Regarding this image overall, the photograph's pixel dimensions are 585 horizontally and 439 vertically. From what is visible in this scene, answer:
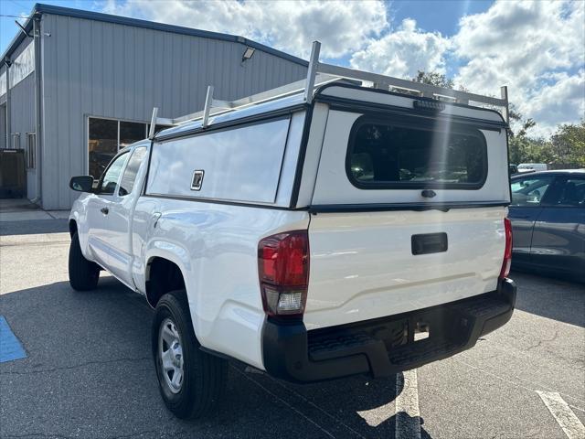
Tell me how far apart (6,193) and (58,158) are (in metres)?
4.29

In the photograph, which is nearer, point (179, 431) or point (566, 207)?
point (179, 431)

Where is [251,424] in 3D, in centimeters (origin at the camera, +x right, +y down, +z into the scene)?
(-27, 134, 305)

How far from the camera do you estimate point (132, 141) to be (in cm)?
1558

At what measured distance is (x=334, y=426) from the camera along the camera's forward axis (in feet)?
10.1

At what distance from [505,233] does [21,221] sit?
11.8 m

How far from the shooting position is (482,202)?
10.8ft

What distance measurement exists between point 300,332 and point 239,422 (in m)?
1.14

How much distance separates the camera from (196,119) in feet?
12.7

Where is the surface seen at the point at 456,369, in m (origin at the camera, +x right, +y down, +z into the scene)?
(1.41, 1.29, 4.00)

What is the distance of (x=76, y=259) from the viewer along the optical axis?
5.85 metres

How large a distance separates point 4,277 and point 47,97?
9141mm

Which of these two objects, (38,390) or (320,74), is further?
(38,390)

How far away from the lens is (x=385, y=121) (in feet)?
9.14

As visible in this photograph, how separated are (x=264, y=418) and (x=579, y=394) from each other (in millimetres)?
2496

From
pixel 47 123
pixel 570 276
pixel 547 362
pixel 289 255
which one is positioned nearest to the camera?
pixel 289 255

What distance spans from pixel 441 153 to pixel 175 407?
2.45 m

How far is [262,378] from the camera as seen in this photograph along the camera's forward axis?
3740 mm

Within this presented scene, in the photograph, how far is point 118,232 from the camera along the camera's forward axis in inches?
174

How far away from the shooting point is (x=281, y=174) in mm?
2451

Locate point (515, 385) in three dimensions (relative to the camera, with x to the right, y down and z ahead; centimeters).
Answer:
(179, 133, 375)

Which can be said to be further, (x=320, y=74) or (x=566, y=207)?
(x=566, y=207)

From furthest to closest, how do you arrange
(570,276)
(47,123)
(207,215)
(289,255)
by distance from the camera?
(47,123) → (570,276) → (207,215) → (289,255)
